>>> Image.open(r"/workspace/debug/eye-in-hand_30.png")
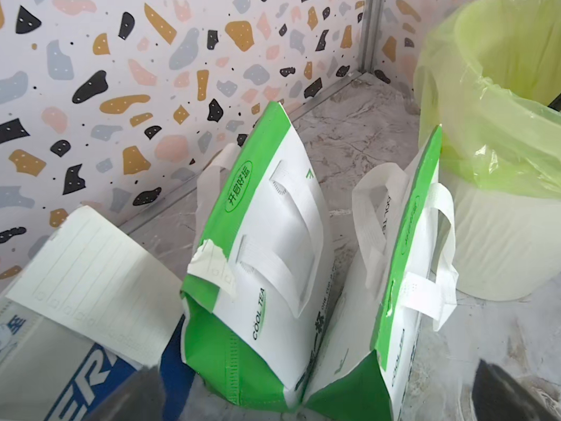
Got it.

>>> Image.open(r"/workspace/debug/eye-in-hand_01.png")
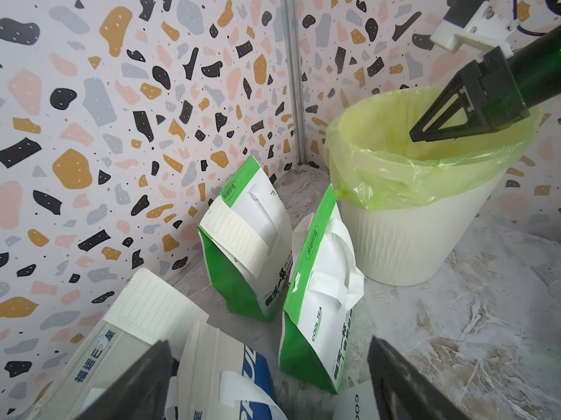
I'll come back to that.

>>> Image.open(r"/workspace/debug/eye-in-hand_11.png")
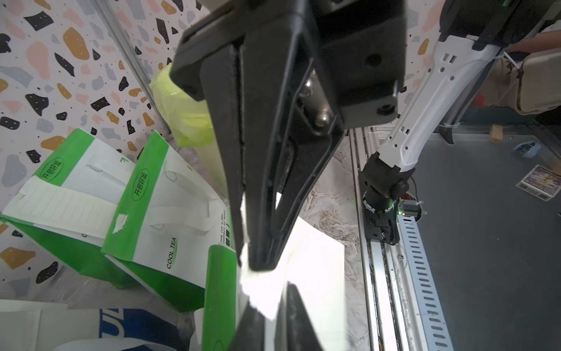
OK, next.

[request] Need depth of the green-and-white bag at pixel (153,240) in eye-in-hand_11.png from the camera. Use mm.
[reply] 251 mm
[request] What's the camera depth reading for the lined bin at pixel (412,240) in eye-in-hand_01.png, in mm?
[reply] 389 mm
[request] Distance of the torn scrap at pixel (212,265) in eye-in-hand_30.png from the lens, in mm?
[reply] 244 mm
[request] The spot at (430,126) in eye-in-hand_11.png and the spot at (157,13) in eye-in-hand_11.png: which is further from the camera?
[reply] the spot at (157,13) in eye-in-hand_11.png
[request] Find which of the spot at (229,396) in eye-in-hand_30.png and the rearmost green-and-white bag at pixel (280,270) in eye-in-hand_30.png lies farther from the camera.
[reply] the spot at (229,396) in eye-in-hand_30.png
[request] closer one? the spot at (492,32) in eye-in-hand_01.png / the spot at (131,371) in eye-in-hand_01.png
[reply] the spot at (131,371) in eye-in-hand_01.png
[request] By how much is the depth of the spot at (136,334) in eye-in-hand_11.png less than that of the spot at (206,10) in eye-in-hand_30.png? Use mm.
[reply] 236 mm
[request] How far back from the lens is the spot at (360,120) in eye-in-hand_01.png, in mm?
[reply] 488 mm
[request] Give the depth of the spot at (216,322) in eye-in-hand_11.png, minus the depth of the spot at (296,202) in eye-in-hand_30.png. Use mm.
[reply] -198 mm
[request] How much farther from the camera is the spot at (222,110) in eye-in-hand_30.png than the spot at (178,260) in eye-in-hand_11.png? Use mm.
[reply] 343 mm
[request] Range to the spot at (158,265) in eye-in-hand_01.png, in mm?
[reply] 596 mm
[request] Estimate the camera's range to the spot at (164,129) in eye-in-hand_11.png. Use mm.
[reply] 822 mm
